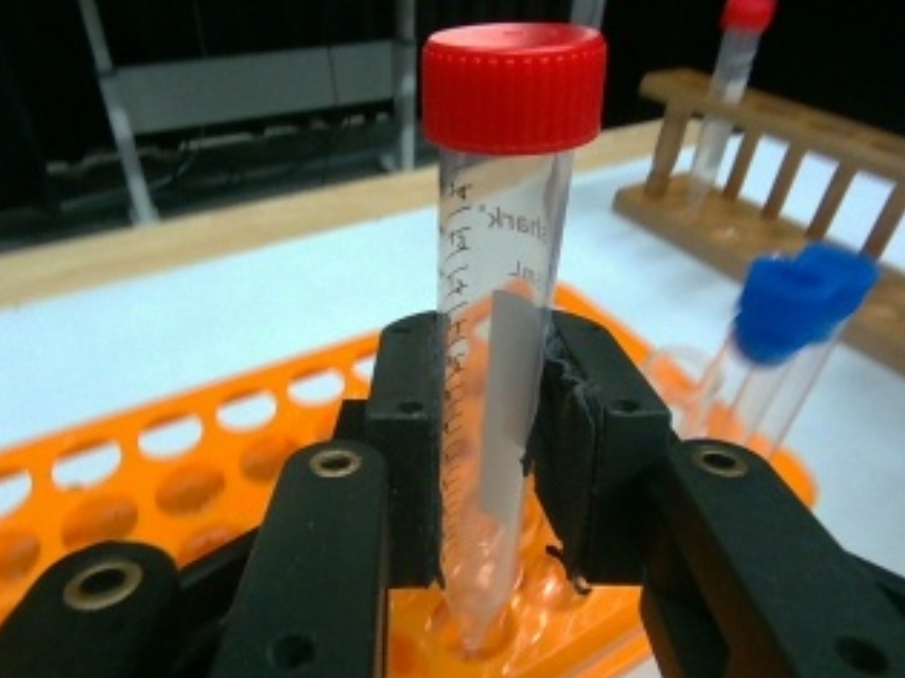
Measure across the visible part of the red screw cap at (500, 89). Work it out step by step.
Real span ≈ 1.8 cm
Edge pixels: (423, 89), (601, 89)
Span in the image = 601 - 423 = 178 px
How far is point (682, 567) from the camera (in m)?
0.068
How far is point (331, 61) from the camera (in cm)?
161.4
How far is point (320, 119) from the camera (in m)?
2.138
